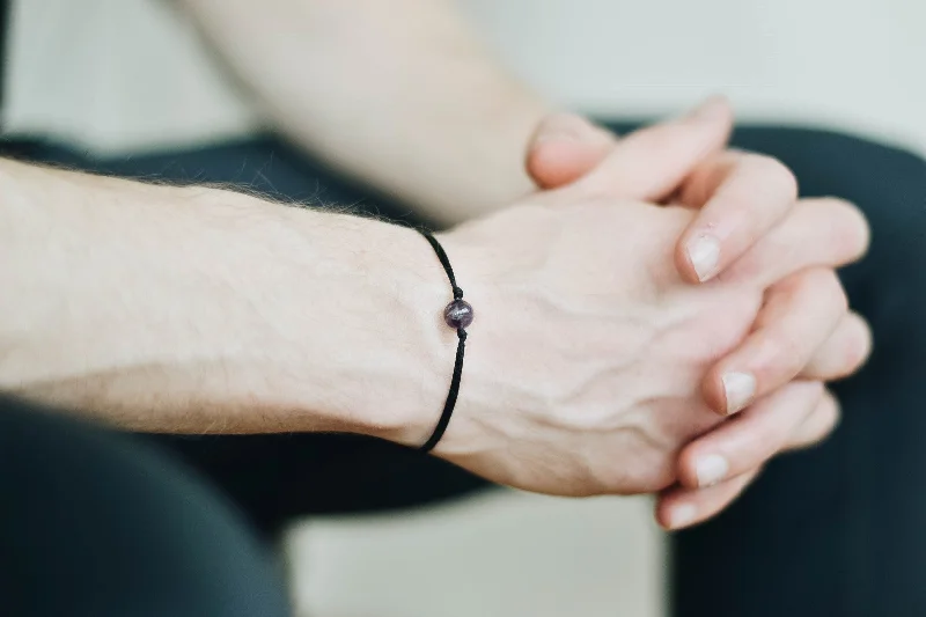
The picture puts the black cord bracelet at x=456, y=322 at a depth of fifteen inches.
The picture puts the spot at x=288, y=240 at a depth of fourteen inches.
The picture puts the spot at x=60, y=492 at a depth of eleven inches.
The picture puts the spot at x=20, y=232 at a depth of thirteen inches.
The picture puts the spot at x=51, y=318 at a depth of thirteen inches.
